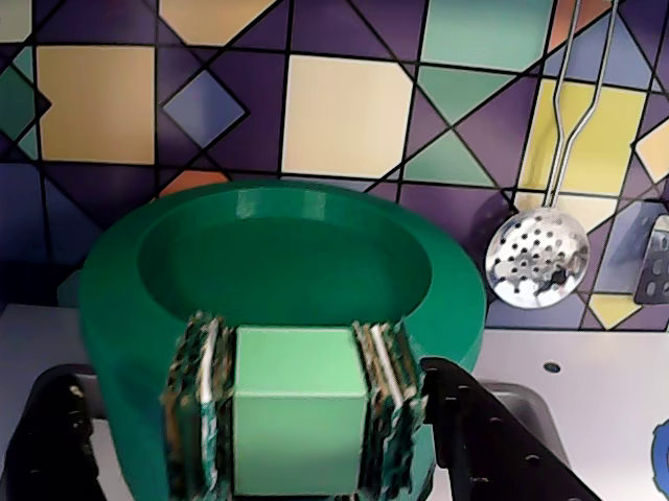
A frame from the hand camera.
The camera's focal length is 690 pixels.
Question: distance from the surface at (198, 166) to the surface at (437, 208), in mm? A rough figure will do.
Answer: about 110 mm

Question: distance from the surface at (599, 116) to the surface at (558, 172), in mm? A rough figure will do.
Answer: about 31 mm

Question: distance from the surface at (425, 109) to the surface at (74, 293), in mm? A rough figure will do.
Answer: about 191 mm

